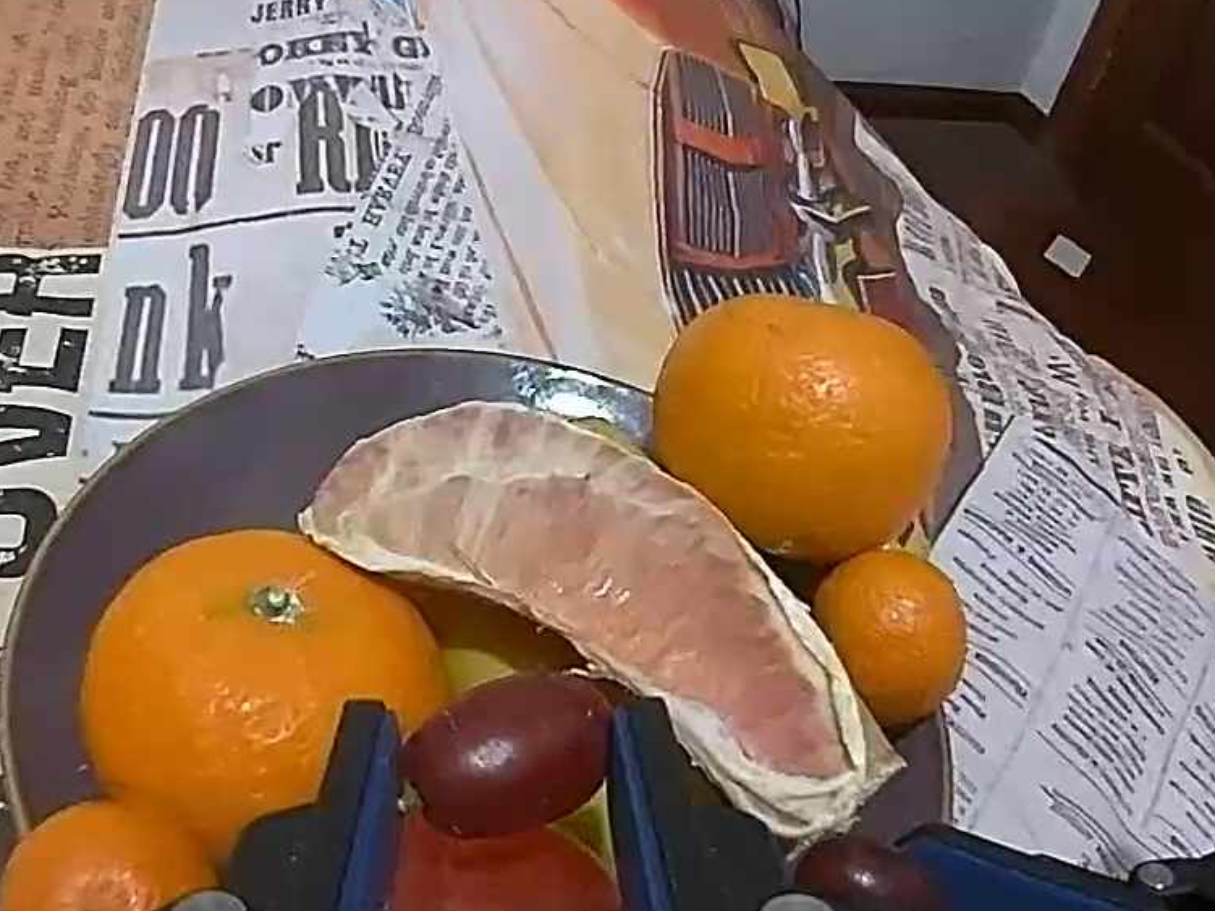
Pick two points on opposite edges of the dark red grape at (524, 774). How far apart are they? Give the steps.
Actual span ≈ 1.9 cm
Edges: (482, 683), (547, 824)
Span in the image = √((547 − 482)² + (824 − 683)²) = 155 px
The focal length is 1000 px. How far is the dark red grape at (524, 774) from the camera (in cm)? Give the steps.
Depth = focal length × actual span / span in the image = 1000 × 1.9 / 155 = 12.3 cm
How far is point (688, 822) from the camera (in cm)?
9.2
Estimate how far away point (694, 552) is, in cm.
16.2
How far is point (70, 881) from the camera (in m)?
0.117
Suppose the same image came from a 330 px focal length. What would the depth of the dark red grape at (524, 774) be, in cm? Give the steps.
Depth = focal length × actual span / span in the image = 330 × 1.9 / 155 = 4.0 cm
